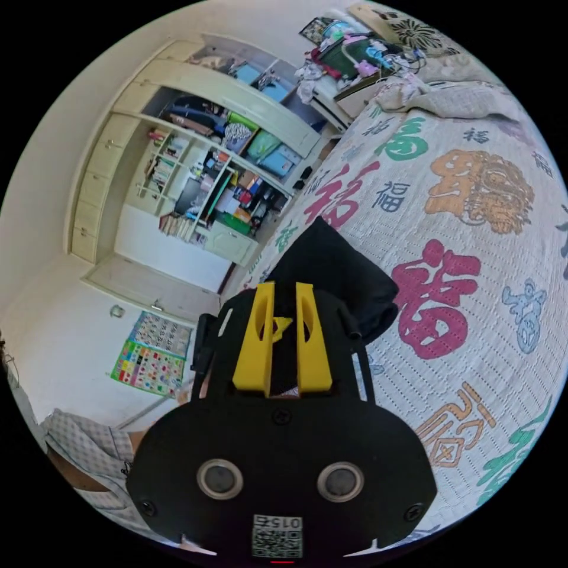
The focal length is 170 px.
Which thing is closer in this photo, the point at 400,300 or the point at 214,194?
the point at 400,300

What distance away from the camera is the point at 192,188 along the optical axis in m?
1.907

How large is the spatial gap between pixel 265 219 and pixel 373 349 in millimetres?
2700

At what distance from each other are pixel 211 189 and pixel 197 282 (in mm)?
1858

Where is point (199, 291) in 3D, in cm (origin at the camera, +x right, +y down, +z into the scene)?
(-163.5, 9.1, 296.7)

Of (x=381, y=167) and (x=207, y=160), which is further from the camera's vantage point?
(x=207, y=160)

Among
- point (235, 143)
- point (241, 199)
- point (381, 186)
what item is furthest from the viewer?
point (241, 199)

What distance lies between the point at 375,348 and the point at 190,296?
311.2 cm

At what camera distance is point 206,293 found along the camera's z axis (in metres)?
3.057

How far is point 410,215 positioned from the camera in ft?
0.668

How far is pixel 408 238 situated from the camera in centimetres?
19.8

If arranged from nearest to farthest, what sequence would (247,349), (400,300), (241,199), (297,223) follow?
(247,349), (400,300), (297,223), (241,199)

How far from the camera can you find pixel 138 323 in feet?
5.335

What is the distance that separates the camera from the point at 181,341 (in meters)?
1.924

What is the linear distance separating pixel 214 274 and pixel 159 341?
1.652 meters

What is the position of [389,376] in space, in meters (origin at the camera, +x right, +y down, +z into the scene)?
(0.128, 0.108, 0.161)

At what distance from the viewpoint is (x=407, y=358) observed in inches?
5.97

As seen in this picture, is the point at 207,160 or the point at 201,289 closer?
the point at 207,160

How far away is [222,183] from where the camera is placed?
1840 mm

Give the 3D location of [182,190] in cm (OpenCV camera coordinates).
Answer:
(-148.2, -140.2, 191.2)

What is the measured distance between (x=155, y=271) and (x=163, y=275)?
178 millimetres

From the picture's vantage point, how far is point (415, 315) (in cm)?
16.2

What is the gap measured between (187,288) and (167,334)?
118.5cm
